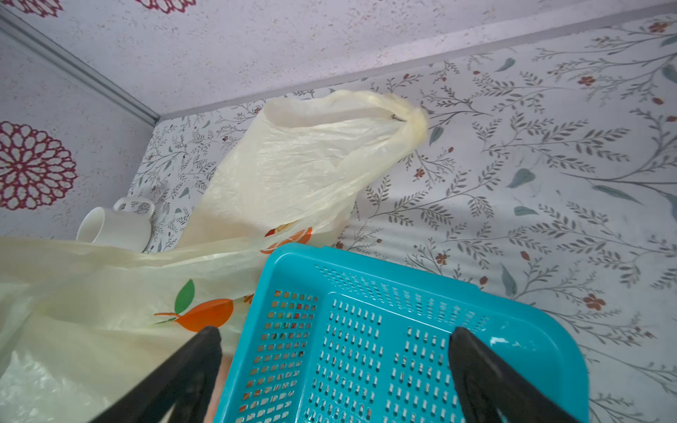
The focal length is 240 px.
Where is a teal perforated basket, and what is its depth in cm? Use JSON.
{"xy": [351, 323], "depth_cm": 30.4}
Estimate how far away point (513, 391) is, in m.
0.06
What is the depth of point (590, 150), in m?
0.27
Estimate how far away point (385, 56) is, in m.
0.44
